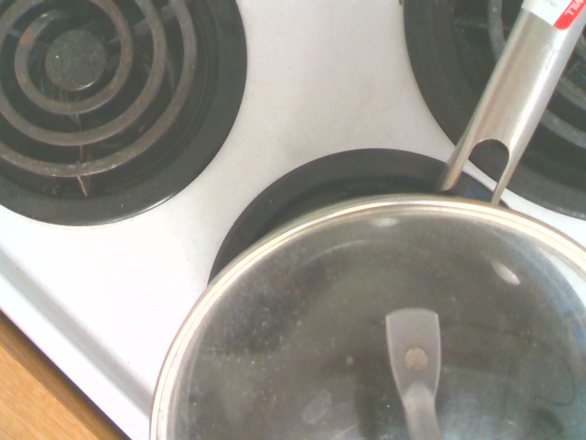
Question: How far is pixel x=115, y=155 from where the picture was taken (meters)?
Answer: 0.309 m

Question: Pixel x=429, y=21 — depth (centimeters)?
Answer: 31.3 cm

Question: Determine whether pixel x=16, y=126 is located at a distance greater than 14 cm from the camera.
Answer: yes

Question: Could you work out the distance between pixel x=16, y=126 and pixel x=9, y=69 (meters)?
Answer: 0.035 m

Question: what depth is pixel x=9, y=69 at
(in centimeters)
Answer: 31.9 cm

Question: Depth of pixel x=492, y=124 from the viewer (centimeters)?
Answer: 22.3 cm

